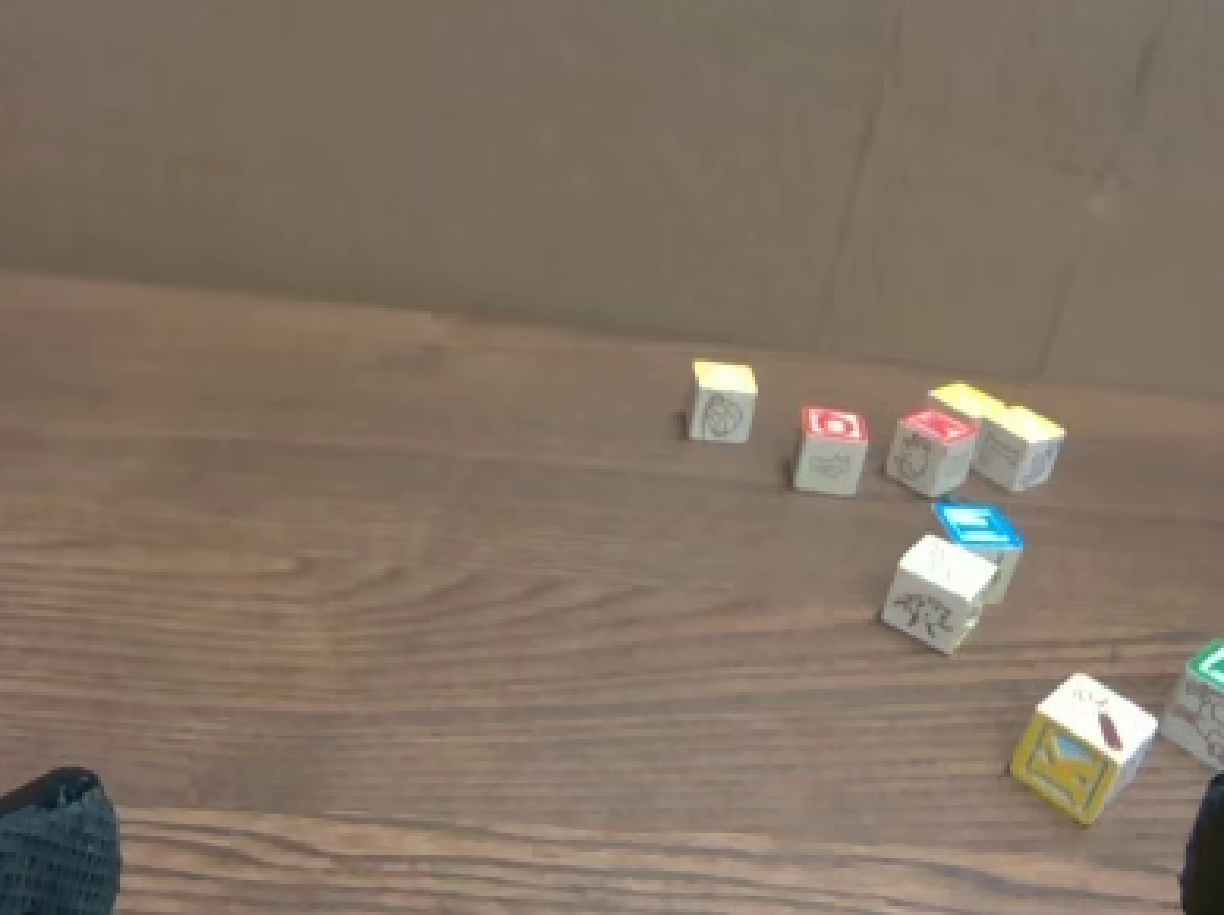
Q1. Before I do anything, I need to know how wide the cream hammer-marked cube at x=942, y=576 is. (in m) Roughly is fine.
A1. 0.03 m.

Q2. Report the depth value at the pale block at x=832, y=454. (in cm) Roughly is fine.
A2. 47 cm.

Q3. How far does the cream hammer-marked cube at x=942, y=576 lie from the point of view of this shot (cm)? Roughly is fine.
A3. 39 cm.

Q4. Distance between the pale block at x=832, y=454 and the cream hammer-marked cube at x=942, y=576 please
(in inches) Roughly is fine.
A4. 4 in.

